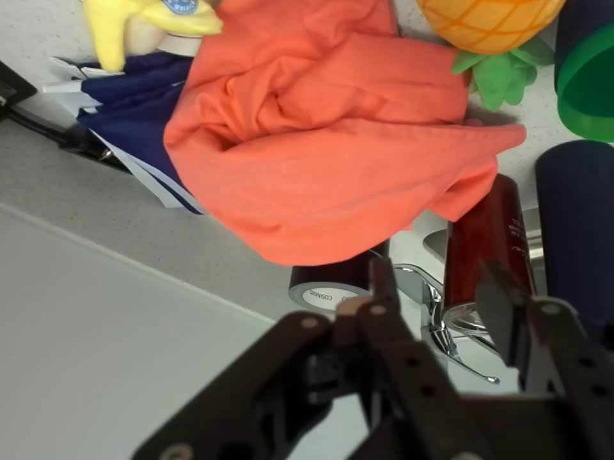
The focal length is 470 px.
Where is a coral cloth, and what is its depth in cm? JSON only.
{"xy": [321, 144], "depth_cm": 32.7}
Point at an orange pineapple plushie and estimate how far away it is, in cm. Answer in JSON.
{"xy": [486, 26], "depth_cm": 24.4}
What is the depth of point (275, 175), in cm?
34.0
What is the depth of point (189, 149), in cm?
35.4
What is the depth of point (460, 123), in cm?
36.8
